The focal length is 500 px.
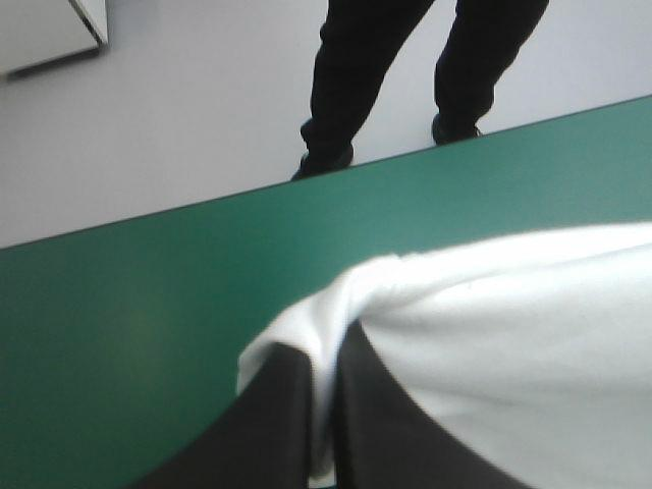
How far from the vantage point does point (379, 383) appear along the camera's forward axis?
0.086 m

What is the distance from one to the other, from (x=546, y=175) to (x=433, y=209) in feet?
0.287

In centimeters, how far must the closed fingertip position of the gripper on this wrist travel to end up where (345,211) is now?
27.9

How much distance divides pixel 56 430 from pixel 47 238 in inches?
6.38

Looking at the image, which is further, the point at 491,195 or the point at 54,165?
the point at 54,165

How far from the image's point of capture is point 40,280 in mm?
409

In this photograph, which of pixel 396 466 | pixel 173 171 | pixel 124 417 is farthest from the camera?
pixel 173 171

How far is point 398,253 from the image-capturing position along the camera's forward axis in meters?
0.369

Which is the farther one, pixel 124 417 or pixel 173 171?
pixel 173 171

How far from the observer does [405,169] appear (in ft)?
1.332

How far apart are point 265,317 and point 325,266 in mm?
57

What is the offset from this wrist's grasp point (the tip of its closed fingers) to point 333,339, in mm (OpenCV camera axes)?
(1, -7, -19)

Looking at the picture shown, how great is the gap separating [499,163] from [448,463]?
36.0 centimetres

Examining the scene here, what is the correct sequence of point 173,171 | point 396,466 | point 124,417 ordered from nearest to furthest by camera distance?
point 396,466
point 124,417
point 173,171

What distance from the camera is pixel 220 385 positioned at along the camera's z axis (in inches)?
13.35

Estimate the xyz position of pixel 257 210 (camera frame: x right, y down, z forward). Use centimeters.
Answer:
(-5.3, -0.7, 41.0)

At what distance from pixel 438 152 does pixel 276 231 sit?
5.74 inches

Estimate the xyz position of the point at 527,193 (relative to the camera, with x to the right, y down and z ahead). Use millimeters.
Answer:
(153, -20, 377)

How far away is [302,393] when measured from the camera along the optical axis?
0.274 feet

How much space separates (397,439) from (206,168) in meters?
1.528

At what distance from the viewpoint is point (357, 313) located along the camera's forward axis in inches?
4.56

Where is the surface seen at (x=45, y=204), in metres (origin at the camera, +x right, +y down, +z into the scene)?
(-0.861, -0.048, 1.584)

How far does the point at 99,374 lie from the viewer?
1.174ft

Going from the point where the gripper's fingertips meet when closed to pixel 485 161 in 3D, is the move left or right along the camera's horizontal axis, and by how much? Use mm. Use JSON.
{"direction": "right", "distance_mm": 127}

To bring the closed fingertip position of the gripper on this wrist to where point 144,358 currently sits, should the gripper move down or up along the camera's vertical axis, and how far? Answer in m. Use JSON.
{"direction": "down", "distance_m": 0.067}

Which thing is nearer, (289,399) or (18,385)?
(289,399)

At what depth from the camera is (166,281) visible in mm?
389
